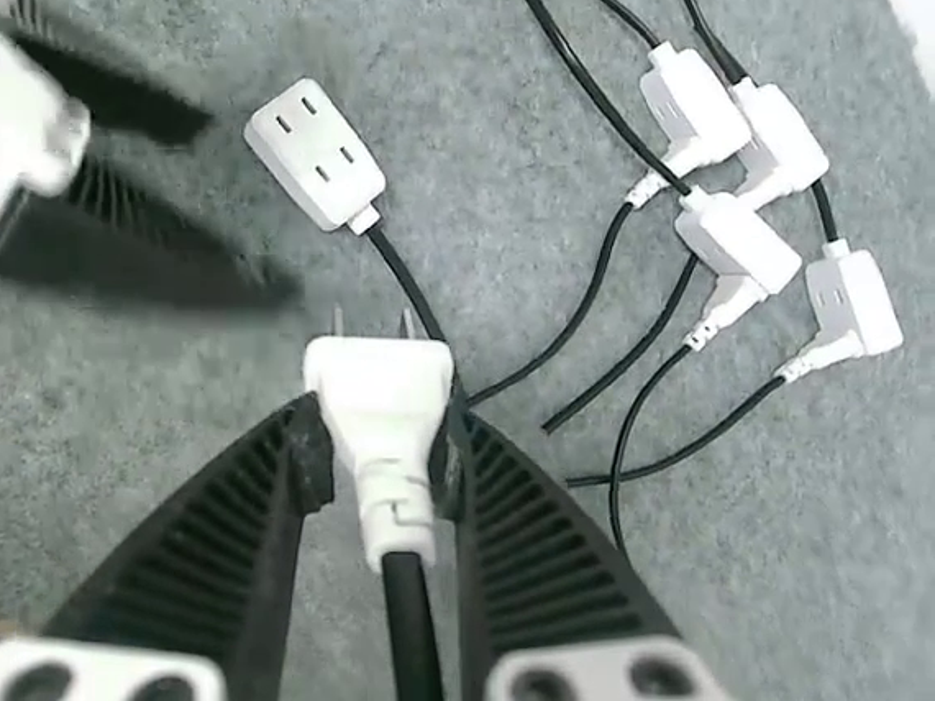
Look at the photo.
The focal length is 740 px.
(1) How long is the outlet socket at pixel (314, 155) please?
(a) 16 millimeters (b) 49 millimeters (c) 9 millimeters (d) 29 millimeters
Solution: b
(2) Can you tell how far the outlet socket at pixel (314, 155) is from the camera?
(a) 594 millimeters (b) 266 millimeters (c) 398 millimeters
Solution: b
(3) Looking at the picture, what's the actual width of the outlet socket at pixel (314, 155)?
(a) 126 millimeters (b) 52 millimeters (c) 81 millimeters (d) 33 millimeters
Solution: d
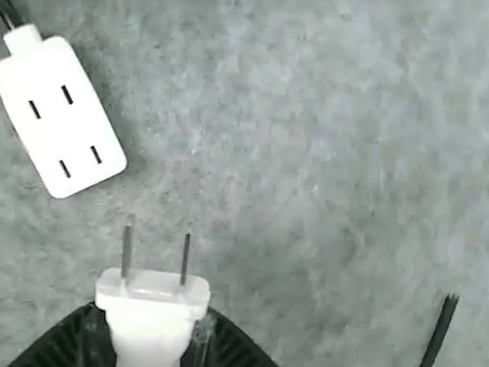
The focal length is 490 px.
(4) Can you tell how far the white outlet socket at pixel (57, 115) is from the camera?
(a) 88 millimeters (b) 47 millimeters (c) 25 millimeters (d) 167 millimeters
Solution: d
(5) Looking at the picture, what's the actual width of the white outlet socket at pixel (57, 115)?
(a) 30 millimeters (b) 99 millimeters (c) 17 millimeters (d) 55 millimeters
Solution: a
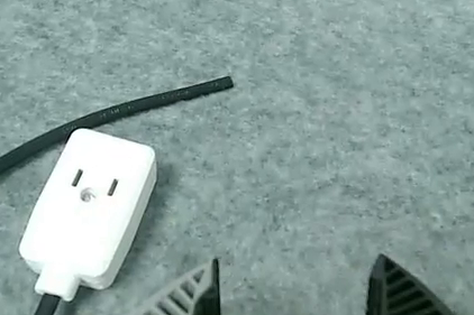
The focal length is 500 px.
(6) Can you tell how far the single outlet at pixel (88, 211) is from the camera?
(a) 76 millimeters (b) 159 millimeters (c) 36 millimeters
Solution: b
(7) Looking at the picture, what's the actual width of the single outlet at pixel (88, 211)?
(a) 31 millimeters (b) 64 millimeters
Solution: a
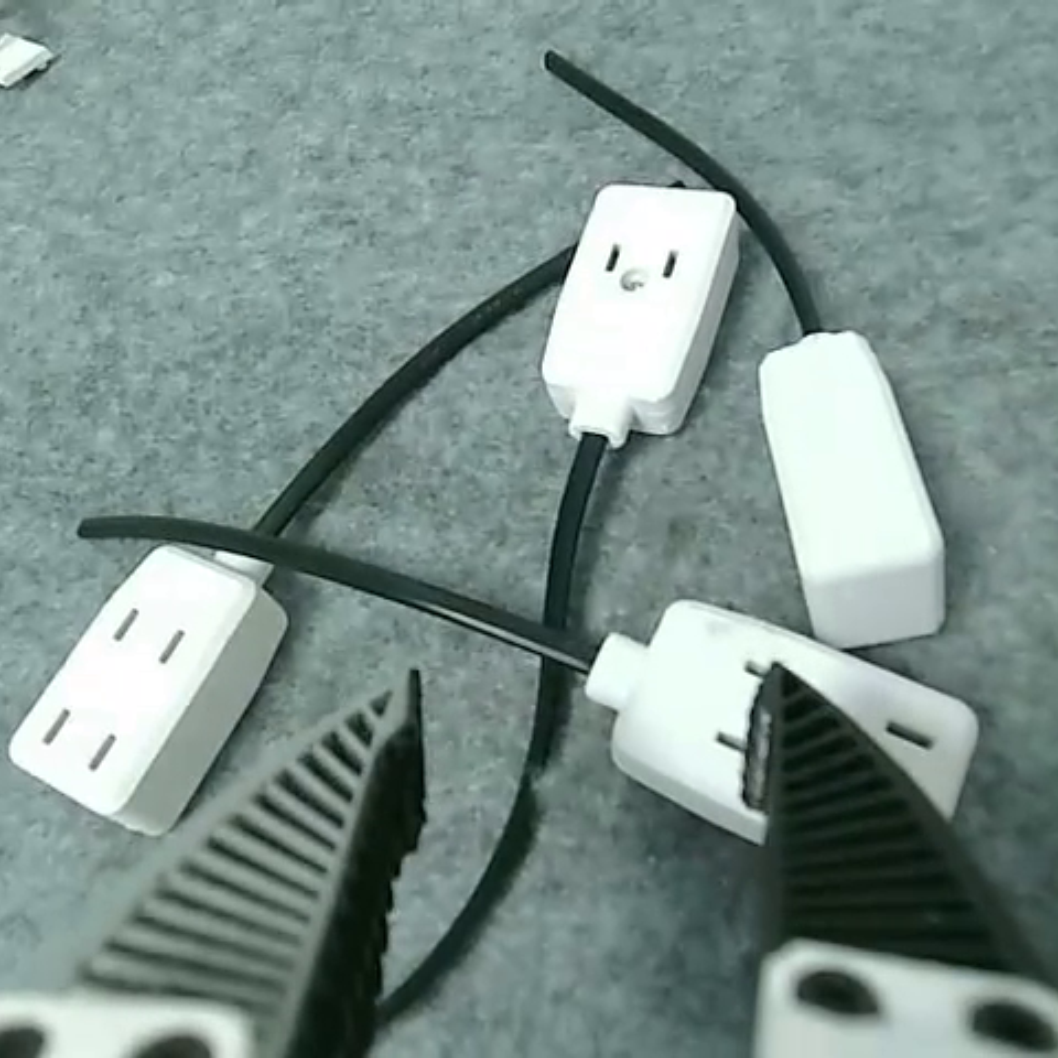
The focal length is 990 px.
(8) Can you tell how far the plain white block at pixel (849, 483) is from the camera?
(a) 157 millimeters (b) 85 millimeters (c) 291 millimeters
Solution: a
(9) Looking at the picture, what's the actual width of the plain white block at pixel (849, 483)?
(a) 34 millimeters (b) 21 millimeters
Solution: b
